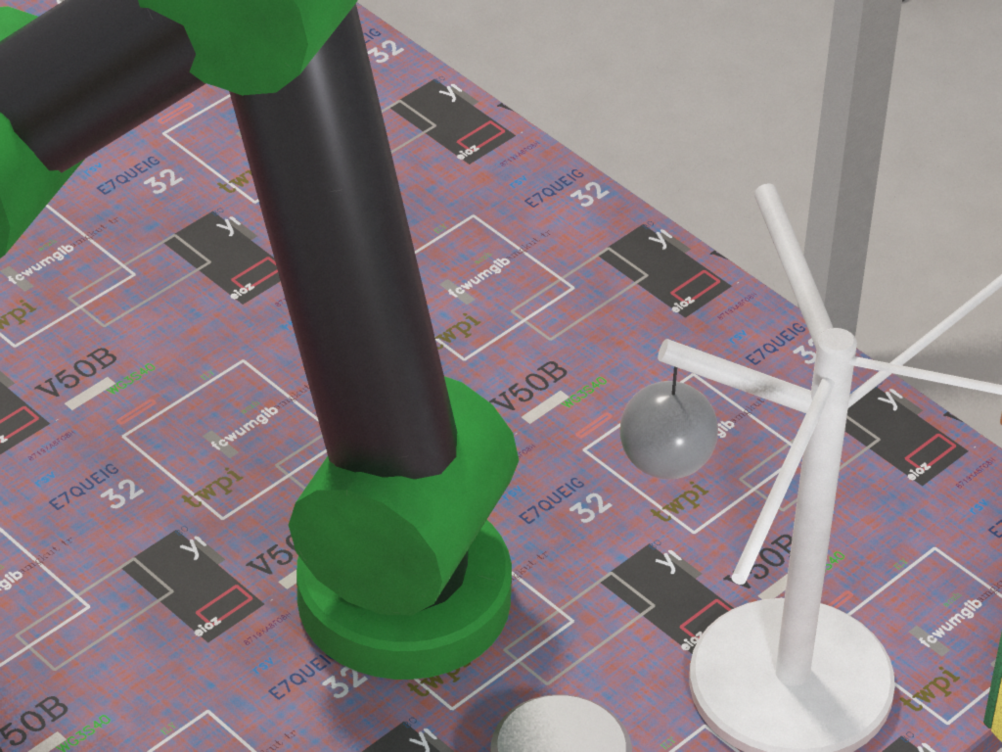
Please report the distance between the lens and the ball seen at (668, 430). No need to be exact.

1.9m

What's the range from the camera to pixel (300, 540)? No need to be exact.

2.0m

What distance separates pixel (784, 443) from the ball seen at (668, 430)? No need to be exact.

0.3m

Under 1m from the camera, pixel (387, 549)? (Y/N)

N

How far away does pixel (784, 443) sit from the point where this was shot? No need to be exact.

2.2m

